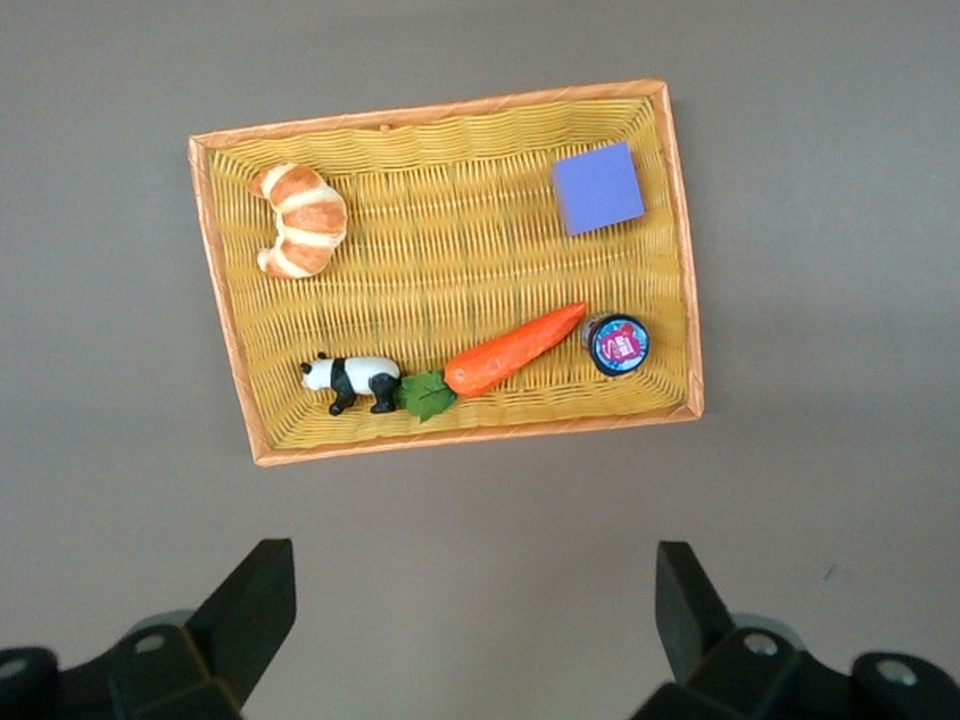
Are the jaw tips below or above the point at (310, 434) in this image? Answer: The jaw tips appear below the point at (310, 434) in the image.
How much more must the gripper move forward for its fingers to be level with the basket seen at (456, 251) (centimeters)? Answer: About 41.3 cm along the axis.
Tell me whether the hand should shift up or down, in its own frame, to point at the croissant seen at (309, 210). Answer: Go up.
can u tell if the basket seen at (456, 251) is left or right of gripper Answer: Looks like left.
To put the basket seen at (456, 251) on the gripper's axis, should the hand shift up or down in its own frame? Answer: Move the gripper up.
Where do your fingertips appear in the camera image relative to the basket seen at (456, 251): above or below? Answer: In the camera image, the fingertips are below the basket seen at (456, 251).
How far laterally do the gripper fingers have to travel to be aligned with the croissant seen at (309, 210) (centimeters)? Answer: 16.1 cm to the left, approximately.
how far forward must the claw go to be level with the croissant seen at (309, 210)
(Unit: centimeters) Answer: Roughly 36.3 cm.
